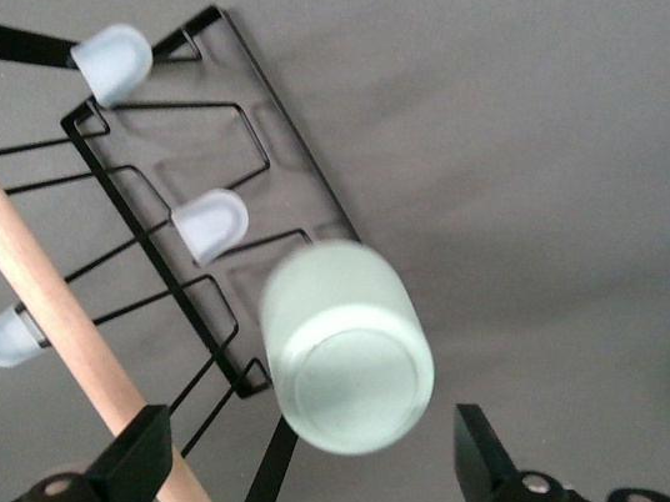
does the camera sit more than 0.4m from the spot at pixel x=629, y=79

no

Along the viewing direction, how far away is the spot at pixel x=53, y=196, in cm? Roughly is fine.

approximately 34cm

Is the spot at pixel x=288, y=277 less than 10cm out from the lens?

no

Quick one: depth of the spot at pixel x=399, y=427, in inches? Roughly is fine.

approximately 7in

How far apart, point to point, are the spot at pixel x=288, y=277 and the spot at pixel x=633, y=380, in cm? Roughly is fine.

approximately 26cm

